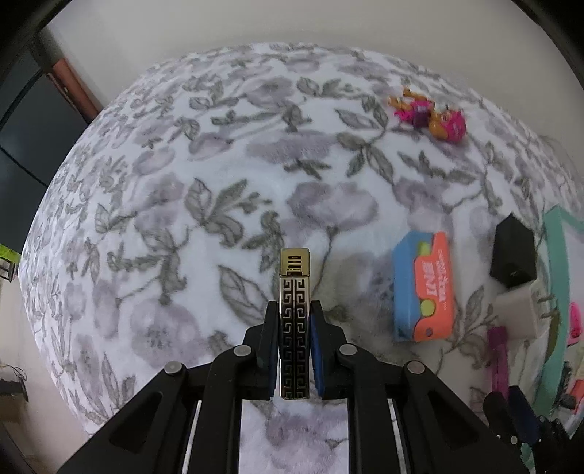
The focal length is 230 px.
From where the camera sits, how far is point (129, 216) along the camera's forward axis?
0.189 metres

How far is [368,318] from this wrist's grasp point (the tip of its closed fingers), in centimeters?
5.2

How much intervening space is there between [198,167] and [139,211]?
77 mm

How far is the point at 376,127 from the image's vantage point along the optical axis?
186 millimetres

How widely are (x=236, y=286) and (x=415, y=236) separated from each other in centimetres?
12.6

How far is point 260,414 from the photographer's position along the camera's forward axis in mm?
122

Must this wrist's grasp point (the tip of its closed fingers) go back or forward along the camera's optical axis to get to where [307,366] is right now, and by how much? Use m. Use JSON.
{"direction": "back", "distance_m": 0.030}

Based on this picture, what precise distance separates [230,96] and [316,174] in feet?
0.595

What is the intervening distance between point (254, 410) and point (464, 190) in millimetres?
249

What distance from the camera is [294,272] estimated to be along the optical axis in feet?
0.378

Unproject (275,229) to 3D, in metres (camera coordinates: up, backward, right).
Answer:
(0.016, -0.163, -0.012)

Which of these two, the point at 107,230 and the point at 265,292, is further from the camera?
the point at 107,230

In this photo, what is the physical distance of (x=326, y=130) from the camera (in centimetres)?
19.1

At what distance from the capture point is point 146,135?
0.237 meters

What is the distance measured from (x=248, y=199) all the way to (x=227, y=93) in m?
0.191

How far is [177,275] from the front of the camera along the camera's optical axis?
0.528 feet

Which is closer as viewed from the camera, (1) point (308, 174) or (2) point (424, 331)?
(2) point (424, 331)

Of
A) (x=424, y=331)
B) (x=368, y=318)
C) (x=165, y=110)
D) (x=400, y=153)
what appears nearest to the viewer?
(x=424, y=331)

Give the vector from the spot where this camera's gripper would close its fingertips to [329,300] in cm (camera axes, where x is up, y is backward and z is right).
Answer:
(0.2, -1.2, 2.5)

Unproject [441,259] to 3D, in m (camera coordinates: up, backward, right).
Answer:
(-0.005, -0.120, 0.096)

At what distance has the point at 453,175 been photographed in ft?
0.528

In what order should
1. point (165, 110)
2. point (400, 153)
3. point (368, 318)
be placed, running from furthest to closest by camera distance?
1. point (165, 110)
2. point (400, 153)
3. point (368, 318)

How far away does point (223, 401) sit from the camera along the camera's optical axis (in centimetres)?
5.0

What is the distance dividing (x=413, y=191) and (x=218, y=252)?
163 mm

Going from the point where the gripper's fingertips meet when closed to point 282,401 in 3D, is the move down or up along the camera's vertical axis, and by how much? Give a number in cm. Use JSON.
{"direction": "down", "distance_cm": 6.5}

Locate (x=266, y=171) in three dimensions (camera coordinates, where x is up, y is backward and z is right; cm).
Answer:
(6.7, -18.1, -2.0)

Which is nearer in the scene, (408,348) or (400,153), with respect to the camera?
(408,348)
